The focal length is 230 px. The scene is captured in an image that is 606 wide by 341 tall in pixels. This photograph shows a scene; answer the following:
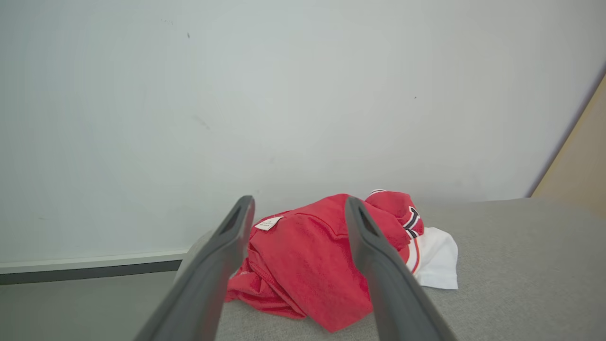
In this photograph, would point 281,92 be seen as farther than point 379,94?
No

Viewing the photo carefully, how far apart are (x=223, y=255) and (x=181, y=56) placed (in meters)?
0.48

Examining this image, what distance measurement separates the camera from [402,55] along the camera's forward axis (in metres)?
0.54

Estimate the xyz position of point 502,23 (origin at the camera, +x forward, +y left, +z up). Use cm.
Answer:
(56.6, -52.1, 43.1)

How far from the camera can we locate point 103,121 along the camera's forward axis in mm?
437

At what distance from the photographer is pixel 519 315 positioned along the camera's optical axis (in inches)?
9.40

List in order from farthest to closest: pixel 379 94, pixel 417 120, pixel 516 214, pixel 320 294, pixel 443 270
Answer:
pixel 417 120 > pixel 379 94 > pixel 516 214 > pixel 443 270 > pixel 320 294

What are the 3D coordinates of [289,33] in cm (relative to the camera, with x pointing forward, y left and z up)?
(45.5, 2.8, 30.9)

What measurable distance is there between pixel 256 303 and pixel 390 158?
576mm

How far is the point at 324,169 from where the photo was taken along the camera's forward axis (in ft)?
2.07

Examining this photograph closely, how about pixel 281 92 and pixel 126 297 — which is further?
pixel 126 297

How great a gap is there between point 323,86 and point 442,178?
53.8cm

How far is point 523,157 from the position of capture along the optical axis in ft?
2.79

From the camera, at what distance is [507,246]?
13.66 inches

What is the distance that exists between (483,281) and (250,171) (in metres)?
0.49

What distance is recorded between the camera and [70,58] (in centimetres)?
37.7

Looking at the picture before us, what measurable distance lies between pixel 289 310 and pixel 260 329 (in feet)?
0.11

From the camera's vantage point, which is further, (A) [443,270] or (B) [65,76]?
(B) [65,76]

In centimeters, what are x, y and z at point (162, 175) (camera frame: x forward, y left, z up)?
(52.0, 32.1, 3.0)

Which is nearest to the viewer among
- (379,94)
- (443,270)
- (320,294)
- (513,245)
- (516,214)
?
(320,294)

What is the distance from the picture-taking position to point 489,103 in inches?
26.60

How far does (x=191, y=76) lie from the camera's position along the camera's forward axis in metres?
0.45

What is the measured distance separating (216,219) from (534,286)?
2.040ft
